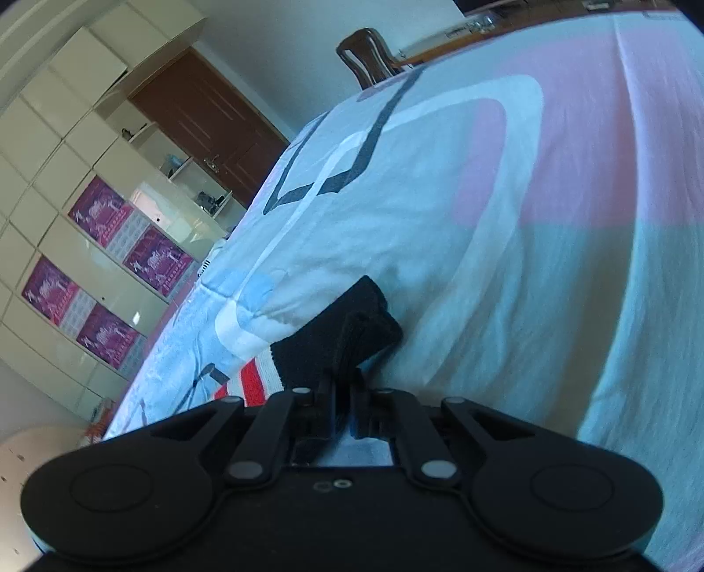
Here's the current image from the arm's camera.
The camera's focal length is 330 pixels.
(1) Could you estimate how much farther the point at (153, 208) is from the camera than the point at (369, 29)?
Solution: Roughly 70 centimeters.
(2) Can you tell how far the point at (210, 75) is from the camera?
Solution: Roughly 256 centimeters.
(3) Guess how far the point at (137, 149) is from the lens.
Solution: Roughly 220 centimeters.
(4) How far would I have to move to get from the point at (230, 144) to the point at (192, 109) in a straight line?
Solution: Roughly 57 centimeters.
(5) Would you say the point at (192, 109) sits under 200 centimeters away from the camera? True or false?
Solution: False.
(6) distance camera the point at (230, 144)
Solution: Roughly 287 centimeters.
